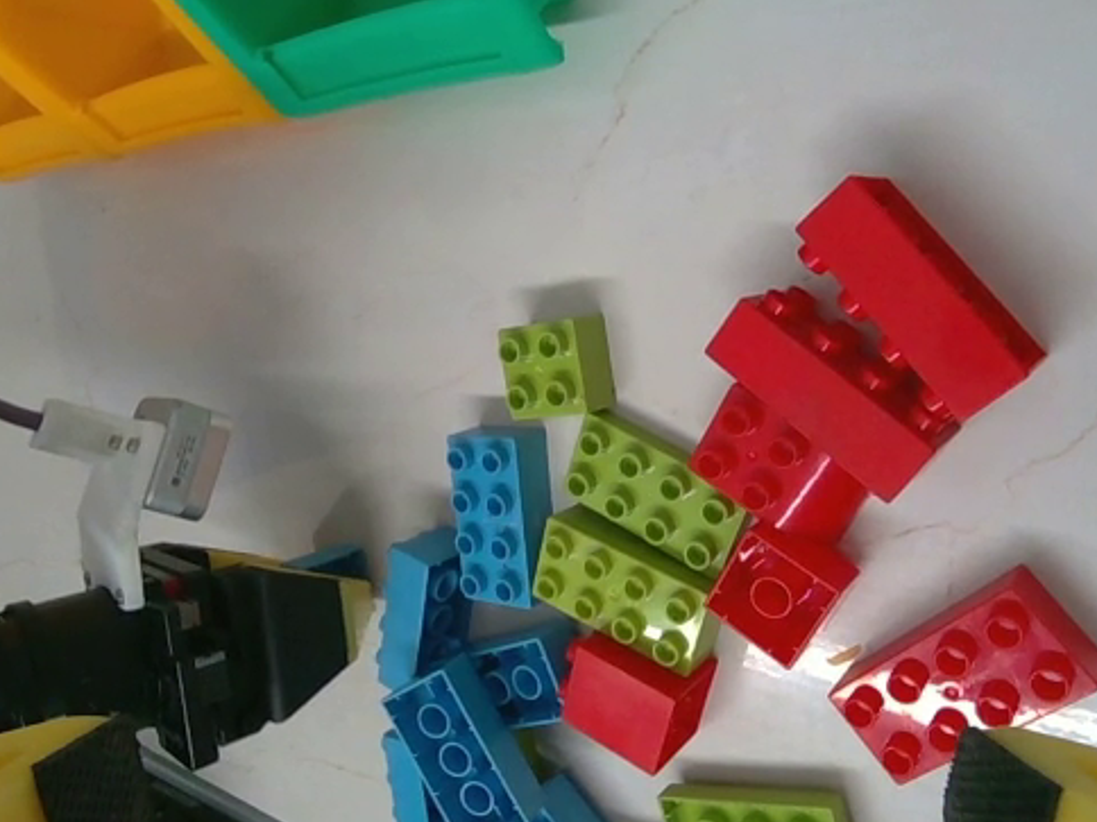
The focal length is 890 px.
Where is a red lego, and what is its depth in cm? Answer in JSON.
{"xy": [998, 660], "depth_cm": 23.0}
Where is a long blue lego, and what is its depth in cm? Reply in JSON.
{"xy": [499, 465], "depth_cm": 31.3}
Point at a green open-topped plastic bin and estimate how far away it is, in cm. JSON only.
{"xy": [338, 30], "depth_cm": 28.2}
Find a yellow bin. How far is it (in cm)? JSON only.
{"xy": [66, 19], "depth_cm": 36.7}
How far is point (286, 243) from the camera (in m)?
0.387
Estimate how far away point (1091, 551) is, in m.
0.229
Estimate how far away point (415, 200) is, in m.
0.339
